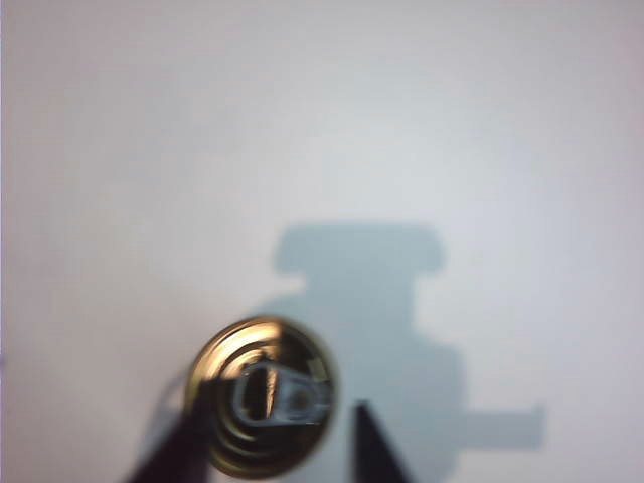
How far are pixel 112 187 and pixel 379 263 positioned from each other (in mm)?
152

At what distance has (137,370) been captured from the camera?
0.235 meters

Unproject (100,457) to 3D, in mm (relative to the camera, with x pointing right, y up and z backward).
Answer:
(-113, -108, -227)

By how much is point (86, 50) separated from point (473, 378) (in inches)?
11.04

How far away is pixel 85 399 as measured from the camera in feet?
0.763

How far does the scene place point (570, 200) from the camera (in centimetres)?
24.5

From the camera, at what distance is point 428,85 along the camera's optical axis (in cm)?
25.7

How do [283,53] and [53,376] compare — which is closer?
[53,376]

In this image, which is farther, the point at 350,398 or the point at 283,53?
the point at 283,53

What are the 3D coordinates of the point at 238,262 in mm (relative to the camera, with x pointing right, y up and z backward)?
(-47, -12, -243)

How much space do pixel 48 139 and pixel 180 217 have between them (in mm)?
89

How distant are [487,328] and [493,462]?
64 millimetres

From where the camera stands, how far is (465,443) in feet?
0.740

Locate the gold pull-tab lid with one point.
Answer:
(264, 408)

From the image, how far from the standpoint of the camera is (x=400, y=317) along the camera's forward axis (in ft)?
0.776

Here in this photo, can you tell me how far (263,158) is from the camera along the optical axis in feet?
0.829

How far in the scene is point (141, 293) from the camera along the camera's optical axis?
242mm

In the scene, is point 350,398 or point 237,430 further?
point 350,398
